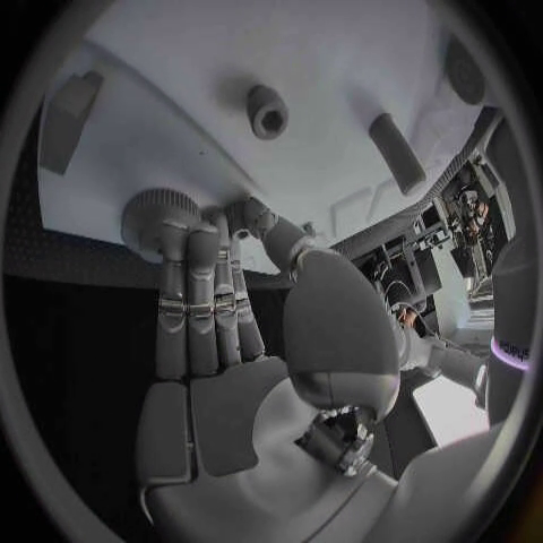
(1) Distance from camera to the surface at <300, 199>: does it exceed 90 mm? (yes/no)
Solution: yes
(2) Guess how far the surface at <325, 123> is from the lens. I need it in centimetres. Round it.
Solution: approximately 6 cm
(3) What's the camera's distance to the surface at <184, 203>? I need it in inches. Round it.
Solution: approximately 3 in
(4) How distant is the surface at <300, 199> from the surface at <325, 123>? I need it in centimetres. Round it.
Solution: approximately 7 cm
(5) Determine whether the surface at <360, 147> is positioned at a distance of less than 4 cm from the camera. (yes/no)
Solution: no
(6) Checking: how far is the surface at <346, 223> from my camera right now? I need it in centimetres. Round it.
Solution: approximately 21 cm
